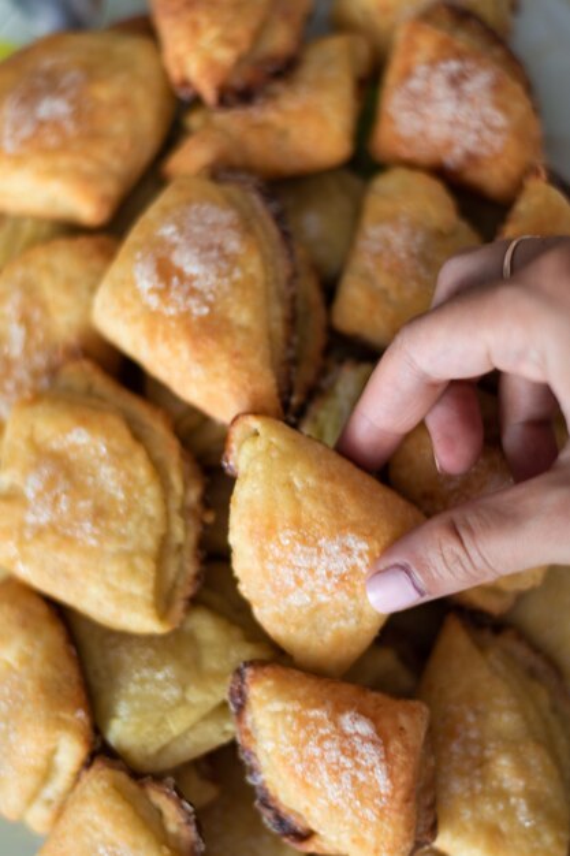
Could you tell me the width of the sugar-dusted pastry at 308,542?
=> 4.5 centimeters
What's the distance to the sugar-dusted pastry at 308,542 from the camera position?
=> 32.6 centimeters
